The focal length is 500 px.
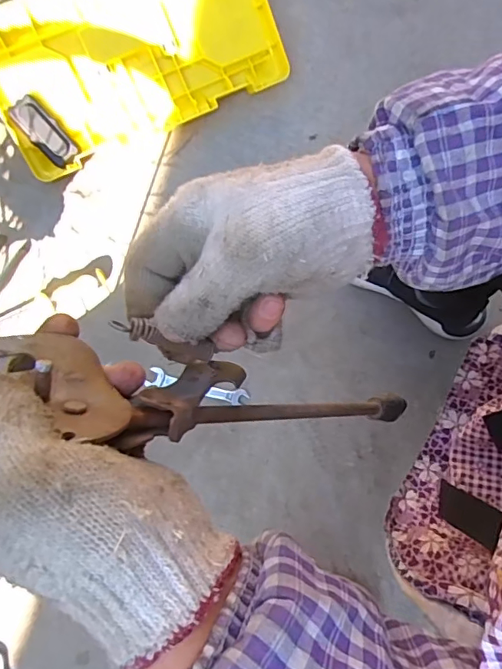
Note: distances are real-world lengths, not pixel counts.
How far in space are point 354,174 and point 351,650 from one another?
0.675 ft

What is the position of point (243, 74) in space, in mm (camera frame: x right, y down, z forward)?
(-11, -429, 833)

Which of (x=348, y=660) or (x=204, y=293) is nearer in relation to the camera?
(x=348, y=660)

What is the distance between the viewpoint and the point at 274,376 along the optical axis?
76.7 cm

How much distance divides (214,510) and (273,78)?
0.690 m

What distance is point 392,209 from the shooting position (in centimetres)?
25.0

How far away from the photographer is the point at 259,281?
24.3 centimetres

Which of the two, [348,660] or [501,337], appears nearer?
[348,660]

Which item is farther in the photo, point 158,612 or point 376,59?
point 376,59

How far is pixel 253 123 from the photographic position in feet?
2.741

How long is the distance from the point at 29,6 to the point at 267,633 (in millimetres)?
866

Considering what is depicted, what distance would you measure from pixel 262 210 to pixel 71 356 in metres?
0.118

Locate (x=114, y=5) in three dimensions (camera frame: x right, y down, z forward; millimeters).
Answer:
(-205, -496, 772)

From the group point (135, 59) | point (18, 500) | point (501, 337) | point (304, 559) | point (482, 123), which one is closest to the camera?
point (18, 500)

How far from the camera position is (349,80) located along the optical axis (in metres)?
0.872

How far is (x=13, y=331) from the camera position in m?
0.761

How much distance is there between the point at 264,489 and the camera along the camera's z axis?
733mm

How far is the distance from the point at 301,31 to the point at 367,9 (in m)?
0.132

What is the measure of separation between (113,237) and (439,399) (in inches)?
22.57

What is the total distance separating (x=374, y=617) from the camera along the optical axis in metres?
0.213

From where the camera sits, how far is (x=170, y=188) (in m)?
0.820

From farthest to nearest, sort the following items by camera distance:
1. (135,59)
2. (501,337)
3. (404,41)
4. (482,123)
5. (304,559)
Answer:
(404,41) > (135,59) > (501,337) > (482,123) > (304,559)

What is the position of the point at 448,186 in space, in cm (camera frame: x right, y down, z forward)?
(9.3, -7.0, 23.4)
